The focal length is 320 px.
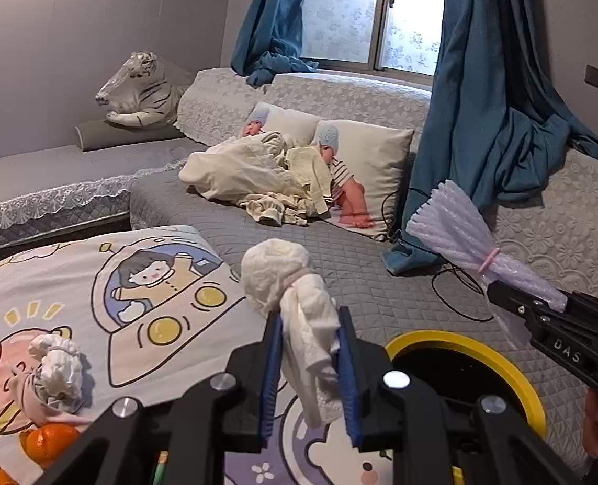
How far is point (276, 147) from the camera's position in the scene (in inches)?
44.25

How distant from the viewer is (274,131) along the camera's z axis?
1.24 m

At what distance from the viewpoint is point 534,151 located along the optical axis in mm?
776

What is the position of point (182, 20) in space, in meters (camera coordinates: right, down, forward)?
(-0.866, -1.626, 1.829)

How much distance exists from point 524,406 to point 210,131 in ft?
6.18

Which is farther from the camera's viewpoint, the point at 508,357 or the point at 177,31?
the point at 177,31

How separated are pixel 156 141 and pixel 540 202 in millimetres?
2078

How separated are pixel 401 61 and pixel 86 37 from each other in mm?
1966

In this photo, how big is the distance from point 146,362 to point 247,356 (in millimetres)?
291

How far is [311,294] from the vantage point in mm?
116

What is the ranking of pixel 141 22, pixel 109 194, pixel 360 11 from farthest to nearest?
1. pixel 141 22
2. pixel 360 11
3. pixel 109 194

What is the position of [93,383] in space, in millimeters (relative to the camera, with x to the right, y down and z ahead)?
(-227, 154, 275)

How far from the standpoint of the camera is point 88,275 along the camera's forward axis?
42.5cm

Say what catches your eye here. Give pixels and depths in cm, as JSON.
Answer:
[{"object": "bin", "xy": [529, 396], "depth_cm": 33.8}, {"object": "cartoon blanket", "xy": [45, 299], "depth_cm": 35.9}, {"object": "plush tiger", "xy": [139, 93], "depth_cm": 172.6}, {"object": "white paper wad", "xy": [293, 299], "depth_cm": 11.7}, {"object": "bubble wrap", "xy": [458, 231], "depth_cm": 22.6}]

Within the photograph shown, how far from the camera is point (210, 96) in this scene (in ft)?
5.86

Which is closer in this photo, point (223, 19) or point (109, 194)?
point (109, 194)

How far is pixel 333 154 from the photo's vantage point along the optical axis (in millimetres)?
1072

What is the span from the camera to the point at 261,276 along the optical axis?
12.3cm
